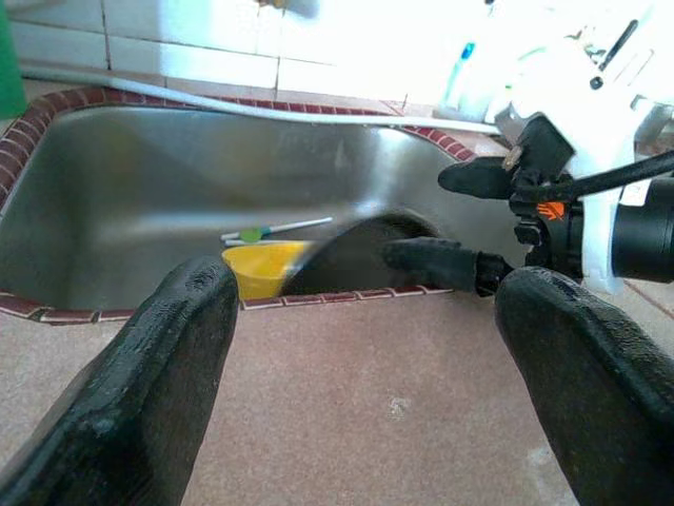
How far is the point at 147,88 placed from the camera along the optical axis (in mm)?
412

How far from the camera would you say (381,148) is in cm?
52.4

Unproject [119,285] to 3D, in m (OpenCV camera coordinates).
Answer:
(-0.211, 0.030, 0.401)

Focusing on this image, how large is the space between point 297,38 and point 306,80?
0.05m

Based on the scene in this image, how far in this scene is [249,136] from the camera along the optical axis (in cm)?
46.6

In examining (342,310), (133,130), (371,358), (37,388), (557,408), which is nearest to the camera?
(557,408)

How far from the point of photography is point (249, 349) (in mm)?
173

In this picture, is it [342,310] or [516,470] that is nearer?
[516,470]

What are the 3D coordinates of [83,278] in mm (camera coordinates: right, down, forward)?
(-229, 23, 373)

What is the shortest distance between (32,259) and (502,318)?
294 mm

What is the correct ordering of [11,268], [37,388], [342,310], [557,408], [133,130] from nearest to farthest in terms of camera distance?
1. [557,408]
2. [37,388]
3. [342,310]
4. [11,268]
5. [133,130]

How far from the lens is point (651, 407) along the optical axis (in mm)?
57

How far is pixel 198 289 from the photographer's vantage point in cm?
8.2

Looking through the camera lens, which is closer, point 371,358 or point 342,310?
point 371,358

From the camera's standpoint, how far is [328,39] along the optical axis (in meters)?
0.53

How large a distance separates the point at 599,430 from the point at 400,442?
0.10 m

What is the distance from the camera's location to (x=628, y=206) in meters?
0.18

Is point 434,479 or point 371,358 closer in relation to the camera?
point 434,479

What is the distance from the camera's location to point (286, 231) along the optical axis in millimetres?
526

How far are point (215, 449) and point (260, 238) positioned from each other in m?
0.38

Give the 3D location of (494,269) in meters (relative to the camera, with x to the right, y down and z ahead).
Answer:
(0.080, 0.008, 0.217)

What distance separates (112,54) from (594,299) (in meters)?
0.53

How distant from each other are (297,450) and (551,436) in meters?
0.09
